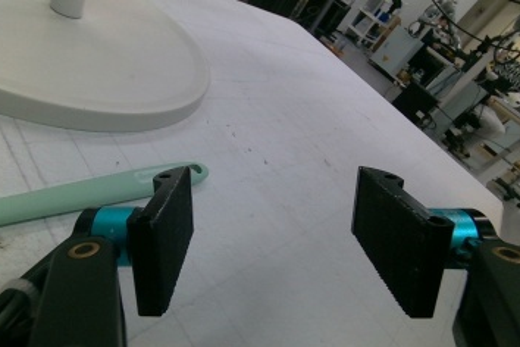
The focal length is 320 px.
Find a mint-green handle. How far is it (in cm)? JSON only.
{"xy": [124, 187], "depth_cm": 14.1}
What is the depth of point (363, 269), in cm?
19.8
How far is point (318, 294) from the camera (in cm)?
16.4
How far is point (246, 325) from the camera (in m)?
0.132
